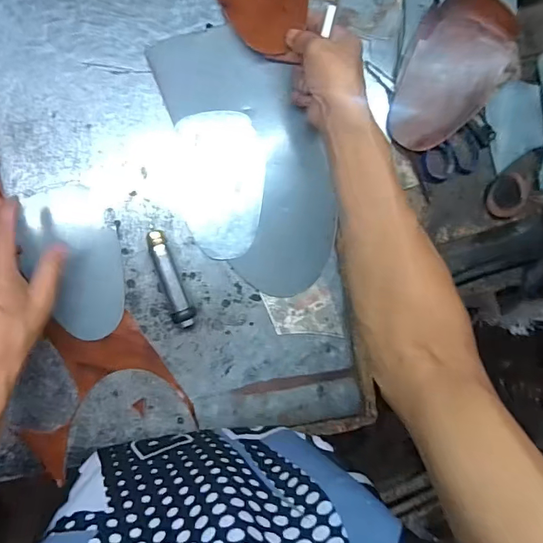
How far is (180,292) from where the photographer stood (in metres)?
0.455

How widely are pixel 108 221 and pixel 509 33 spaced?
50.9cm

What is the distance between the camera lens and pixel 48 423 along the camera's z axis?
1.474 feet

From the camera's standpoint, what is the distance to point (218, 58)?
46.1 centimetres

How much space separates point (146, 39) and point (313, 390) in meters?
0.430

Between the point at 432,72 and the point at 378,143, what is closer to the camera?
the point at 378,143

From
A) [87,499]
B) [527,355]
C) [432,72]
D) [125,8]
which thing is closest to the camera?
[87,499]

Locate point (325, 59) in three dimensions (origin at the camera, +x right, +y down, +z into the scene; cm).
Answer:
(4.8, -19.6, 39.9)

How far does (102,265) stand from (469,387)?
356mm

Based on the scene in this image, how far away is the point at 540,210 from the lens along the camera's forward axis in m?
0.599

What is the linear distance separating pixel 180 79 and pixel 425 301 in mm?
333

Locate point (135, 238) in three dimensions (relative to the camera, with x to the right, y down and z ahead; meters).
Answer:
(-0.151, -0.037, 0.459)

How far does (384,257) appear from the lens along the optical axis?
0.389m

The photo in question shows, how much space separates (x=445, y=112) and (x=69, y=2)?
443 millimetres

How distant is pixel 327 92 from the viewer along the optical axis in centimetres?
40.3

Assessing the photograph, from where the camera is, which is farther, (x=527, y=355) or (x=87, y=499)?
(x=527, y=355)

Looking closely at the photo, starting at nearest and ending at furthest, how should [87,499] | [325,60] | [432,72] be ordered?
1. [87,499]
2. [325,60]
3. [432,72]

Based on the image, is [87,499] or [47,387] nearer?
[87,499]

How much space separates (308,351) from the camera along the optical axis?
1.641 feet

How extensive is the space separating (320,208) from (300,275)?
7.9 centimetres

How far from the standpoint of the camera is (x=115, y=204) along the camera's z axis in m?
0.454

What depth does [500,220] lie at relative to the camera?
0.577 metres

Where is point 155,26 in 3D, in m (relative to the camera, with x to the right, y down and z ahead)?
(-0.128, -0.270, 0.450)
